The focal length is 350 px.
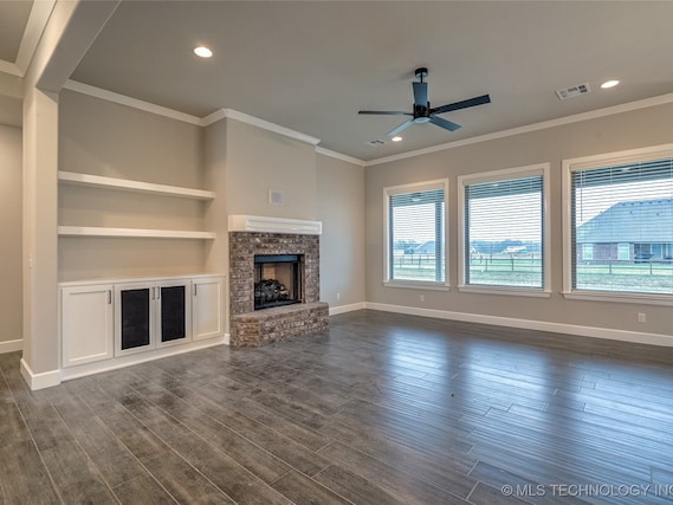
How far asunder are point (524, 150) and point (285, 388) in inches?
198

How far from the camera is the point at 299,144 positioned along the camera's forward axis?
19.1 ft

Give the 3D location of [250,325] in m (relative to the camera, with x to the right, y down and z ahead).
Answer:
(-1.14, 0.97, 4.70)

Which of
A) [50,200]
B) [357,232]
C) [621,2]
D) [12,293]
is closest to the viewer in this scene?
[621,2]

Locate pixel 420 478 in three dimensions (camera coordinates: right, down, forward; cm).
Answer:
(46, 124, 194)

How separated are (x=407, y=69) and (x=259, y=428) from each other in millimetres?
3628

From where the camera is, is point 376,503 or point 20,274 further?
point 20,274

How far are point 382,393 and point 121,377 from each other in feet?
8.53

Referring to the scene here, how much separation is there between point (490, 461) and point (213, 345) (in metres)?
3.67

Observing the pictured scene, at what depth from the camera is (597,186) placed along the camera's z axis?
496 cm

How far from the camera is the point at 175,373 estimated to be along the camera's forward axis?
12.1 ft

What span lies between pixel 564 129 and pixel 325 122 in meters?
3.52

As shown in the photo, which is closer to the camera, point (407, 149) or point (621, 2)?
point (621, 2)

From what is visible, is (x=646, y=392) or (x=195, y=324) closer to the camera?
(x=646, y=392)

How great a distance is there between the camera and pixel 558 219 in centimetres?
526

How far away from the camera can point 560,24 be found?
9.76 feet

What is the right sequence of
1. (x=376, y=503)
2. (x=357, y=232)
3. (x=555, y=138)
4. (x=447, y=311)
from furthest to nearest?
(x=357, y=232) > (x=447, y=311) > (x=555, y=138) > (x=376, y=503)

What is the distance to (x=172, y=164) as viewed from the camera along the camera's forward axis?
4.85 meters

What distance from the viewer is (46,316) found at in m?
3.32

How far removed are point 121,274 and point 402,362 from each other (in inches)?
138

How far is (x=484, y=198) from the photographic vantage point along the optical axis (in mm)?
6037

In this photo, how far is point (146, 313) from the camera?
4062 mm

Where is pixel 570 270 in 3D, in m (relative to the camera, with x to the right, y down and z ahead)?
(3.43, 0.26, 5.15)
